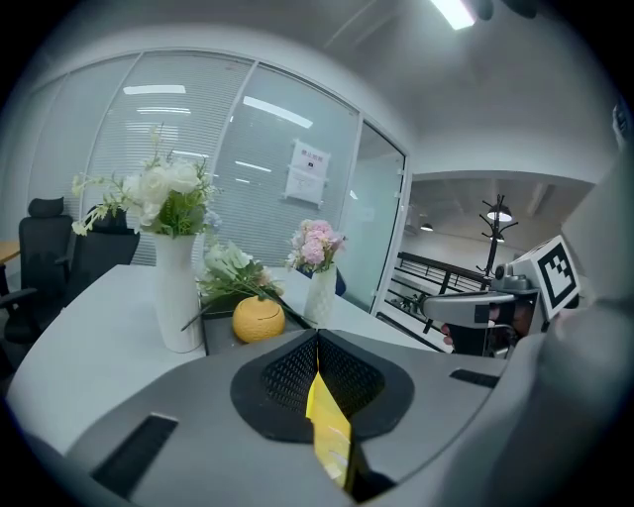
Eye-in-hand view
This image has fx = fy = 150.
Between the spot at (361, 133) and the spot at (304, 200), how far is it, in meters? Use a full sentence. The spot at (304, 200) and the spot at (361, 133) sit about 1.00 m from each other.
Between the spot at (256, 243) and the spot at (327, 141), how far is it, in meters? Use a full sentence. The spot at (327, 141) and the spot at (256, 243) sit about 1.09 m from each other.
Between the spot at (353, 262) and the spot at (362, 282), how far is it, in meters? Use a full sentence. The spot at (362, 282) and the spot at (353, 262) sit about 0.32 m from each other.
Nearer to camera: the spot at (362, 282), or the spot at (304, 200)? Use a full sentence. Measured from the camera, the closer of the spot at (362, 282) and the spot at (304, 200) is the spot at (304, 200).
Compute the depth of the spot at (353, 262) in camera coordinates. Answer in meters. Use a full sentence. From the lens, the spot at (353, 262) is about 2.15 m away.
